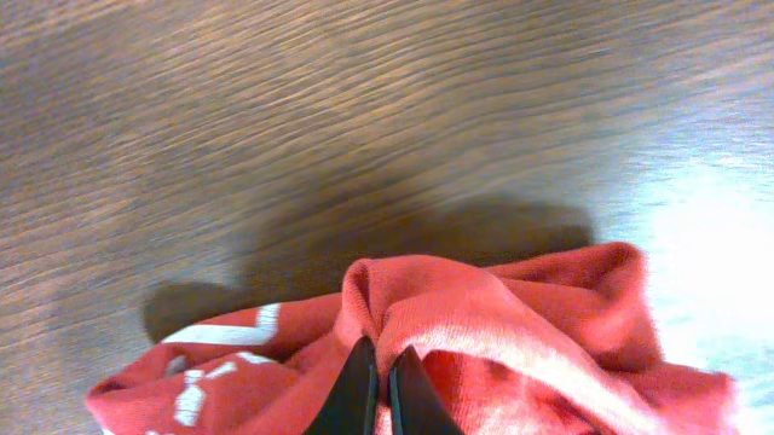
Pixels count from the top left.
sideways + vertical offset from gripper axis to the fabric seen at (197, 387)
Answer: The alignment correction needed for the fabric seen at (197, 387) in the gripper's own frame is 0.066 m to the left and 0.041 m down.
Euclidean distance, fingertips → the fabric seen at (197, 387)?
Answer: The distance separating the fabric from the fingertips is 0.082 m.
